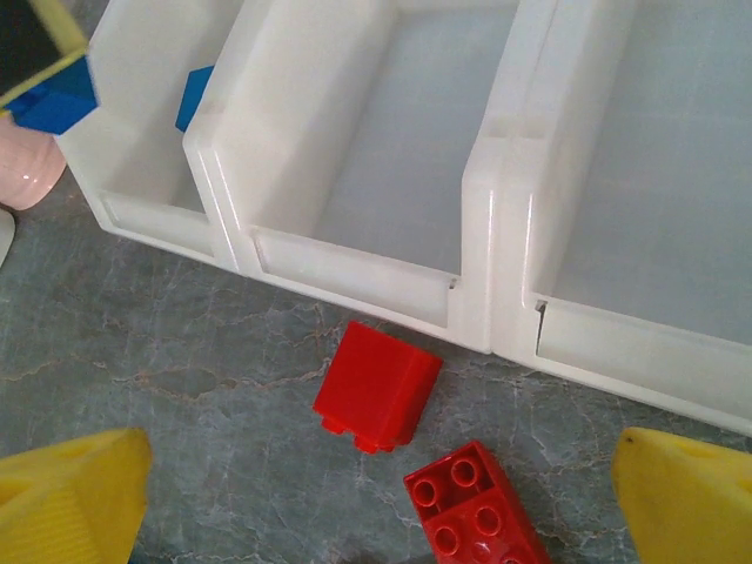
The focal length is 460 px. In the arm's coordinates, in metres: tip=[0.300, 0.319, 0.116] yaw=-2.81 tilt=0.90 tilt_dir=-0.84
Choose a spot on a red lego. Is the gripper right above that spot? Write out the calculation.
Red lego: at (380, 378)
Going straight down, the gripper lands at: (481, 448)
Gap right in the picture ≈ -0.032 m
Gap up in the picture ≈ 0.025 m
Picture right, in the arm's axes = (cos(yaw), sin(yaw)) = (cos(-2.81), sin(-2.81)) = (-0.946, -0.326)
Picture up, in the arm's axes = (-sin(yaw), cos(yaw)) = (0.326, -0.946)
Move = gap right × picture right + gap up × picture up = -0.032 × (-0.946, -0.326) + 0.025 × (0.326, -0.946) = (0.038, -0.013) m
New position = tip + move = (0.300, 0.319) + (0.038, -0.013) = (0.338, 0.306) m
Distance to move = √(0.038² + (-0.013)²) = 0.040 m
Lined up (within 0.02 m)? 0.040 ≥ 0.02, so no
